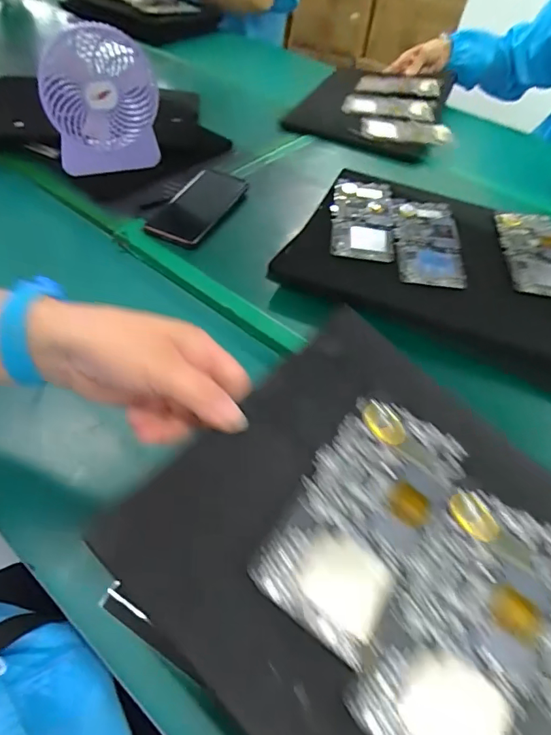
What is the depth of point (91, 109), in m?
0.562
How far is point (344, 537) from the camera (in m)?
0.279
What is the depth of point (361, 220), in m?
0.576
